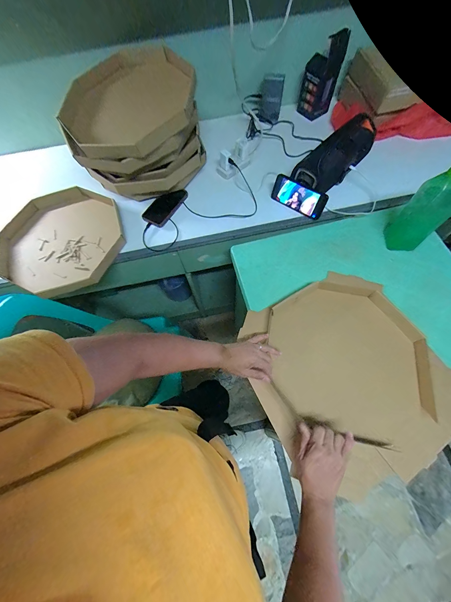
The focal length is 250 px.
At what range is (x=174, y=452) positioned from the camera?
0.220 meters

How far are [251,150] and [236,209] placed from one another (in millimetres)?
238

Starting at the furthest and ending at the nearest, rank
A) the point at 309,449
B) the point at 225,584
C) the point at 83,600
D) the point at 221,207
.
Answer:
1. the point at 221,207
2. the point at 309,449
3. the point at 225,584
4. the point at 83,600

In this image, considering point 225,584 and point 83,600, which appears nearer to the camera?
point 83,600

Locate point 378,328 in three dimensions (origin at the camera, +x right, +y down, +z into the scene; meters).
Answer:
(0.392, 0.069, 0.634)

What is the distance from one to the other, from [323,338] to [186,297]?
82.4 cm

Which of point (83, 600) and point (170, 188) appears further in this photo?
point (170, 188)

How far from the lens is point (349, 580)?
95.6 cm

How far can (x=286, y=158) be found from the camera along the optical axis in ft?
2.791

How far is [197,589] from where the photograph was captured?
0.574 ft

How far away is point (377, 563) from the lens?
3.203 feet

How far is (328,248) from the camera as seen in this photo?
27.53 inches

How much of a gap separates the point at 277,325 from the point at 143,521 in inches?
20.89

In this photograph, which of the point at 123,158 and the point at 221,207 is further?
the point at 221,207

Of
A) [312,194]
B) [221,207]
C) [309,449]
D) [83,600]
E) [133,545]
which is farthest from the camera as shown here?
[221,207]

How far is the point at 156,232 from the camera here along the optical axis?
757mm

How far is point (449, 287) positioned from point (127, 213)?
37.56 inches

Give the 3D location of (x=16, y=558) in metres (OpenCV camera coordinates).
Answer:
(-0.104, 0.127, 0.122)

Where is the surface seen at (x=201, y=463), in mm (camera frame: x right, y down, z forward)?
(-23, 155, 236)

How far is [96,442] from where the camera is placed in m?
0.186

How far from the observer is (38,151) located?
0.999 metres

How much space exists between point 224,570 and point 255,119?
43.58 inches

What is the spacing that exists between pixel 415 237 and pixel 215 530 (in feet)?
2.585
